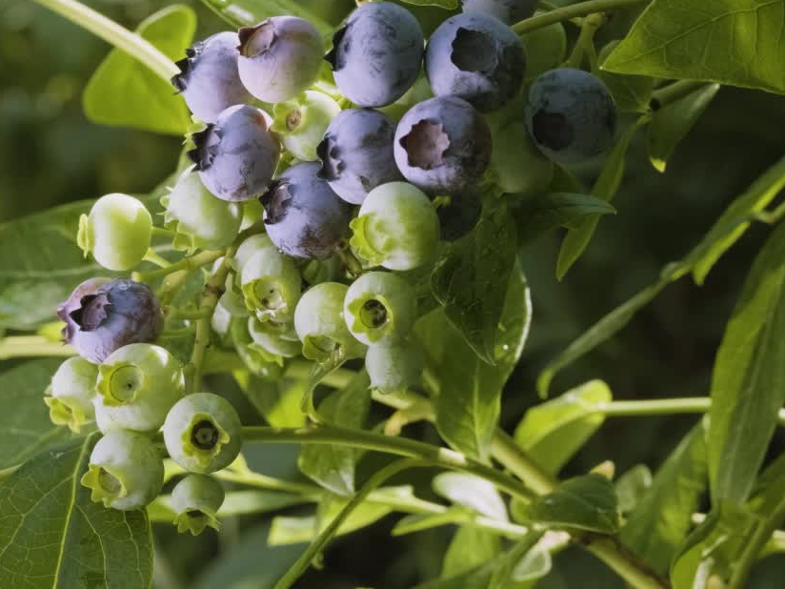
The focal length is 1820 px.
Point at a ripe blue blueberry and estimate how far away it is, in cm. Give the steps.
Pixel: (476, 60)
Edge pixels: (431, 38), (521, 82)
Size in the image = √((521 − 431)² + (82 − 38)²) = 100 px
True size ≈ 1.4 cm
Depth = focal length × true size ÷ size in the image = 1820 × 1.4 ÷ 100 = 25.5 cm
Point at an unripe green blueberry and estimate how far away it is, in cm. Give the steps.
Pixel: (138, 388)
Edge pixels: (99, 427), (170, 354)
Size in the image = √((170 − 99)² + (427 − 354)²) = 102 px
True size ≈ 1.5 cm
Depth = focal length × true size ÷ size in the image = 1820 × 1.5 ÷ 102 = 26.8 cm
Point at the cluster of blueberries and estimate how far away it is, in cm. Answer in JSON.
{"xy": [305, 215], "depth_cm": 25.6}
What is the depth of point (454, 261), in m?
0.27
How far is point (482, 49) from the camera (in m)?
0.25
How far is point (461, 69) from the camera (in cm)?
25.0
